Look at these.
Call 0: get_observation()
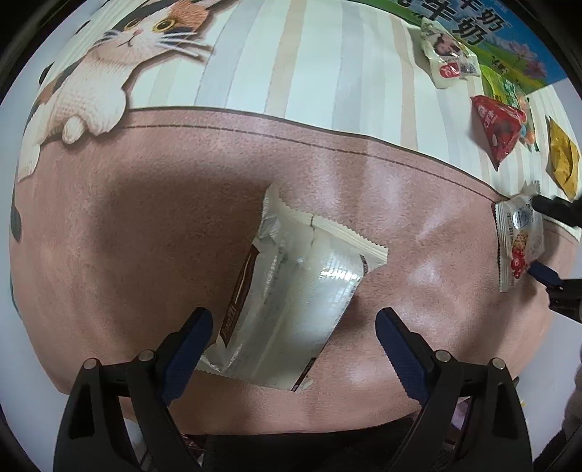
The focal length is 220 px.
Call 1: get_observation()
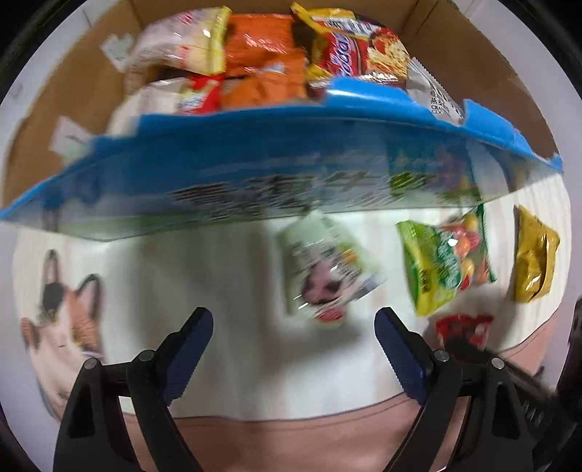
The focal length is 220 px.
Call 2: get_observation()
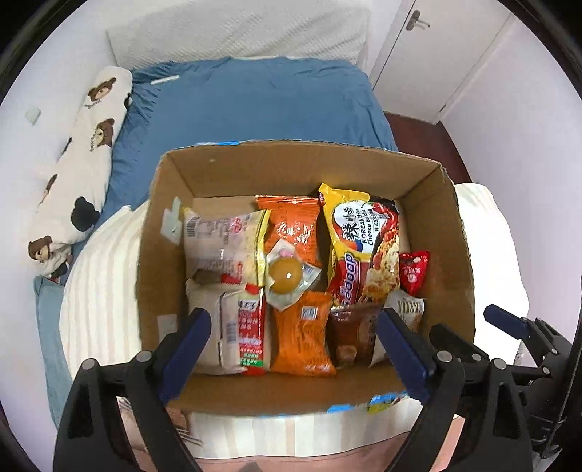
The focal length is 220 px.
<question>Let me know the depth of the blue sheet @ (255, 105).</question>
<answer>73.9 cm</answer>
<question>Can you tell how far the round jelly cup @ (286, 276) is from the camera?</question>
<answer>23.5 cm</answer>
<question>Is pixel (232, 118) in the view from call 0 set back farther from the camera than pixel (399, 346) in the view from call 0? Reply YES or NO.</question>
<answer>YES</answer>
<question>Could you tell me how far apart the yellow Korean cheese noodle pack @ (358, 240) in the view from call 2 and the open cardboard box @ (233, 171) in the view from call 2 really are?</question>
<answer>15.9 cm</answer>
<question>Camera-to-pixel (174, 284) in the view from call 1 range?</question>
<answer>14.0 cm</answer>
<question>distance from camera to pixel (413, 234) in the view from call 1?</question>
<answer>15.3 cm</answer>
